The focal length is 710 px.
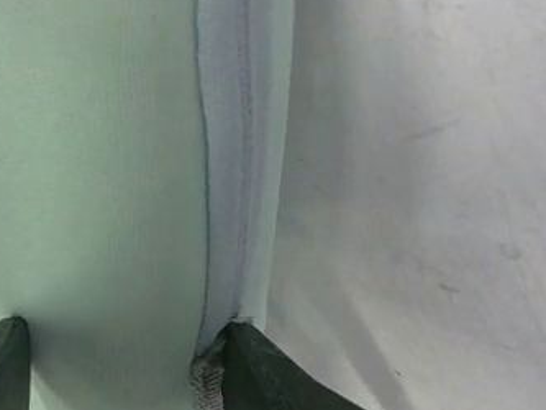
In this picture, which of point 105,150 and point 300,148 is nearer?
point 105,150

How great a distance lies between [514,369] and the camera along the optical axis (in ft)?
0.538

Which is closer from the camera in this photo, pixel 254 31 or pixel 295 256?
pixel 254 31

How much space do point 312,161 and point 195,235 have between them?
0.040m

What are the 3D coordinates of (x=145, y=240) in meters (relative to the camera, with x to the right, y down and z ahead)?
(-0.023, 0.006, 0.127)

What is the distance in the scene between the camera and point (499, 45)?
0.435 ft

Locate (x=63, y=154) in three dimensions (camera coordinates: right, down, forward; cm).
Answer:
(-3.7, -0.9, 12.2)

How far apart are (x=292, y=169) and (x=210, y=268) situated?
0.126 feet

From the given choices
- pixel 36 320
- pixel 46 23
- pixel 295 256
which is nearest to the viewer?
pixel 46 23

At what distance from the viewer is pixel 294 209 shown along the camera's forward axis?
166 mm

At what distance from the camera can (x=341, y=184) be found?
0.158 metres

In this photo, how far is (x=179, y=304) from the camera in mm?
133

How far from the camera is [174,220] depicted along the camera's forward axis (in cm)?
12.5

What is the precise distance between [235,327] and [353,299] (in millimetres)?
43

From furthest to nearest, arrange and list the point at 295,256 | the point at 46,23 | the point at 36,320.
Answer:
the point at 295,256, the point at 36,320, the point at 46,23

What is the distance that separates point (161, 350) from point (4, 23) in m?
0.067

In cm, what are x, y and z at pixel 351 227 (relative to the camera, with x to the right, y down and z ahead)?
(1.6, 0.5, 16.2)

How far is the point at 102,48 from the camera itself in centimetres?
11.3

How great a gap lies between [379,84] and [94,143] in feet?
0.188

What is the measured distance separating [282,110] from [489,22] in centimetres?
3.7

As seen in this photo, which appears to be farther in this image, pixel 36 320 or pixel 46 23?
pixel 36 320

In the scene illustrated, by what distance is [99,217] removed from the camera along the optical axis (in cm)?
12.5

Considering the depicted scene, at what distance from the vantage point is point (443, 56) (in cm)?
13.7
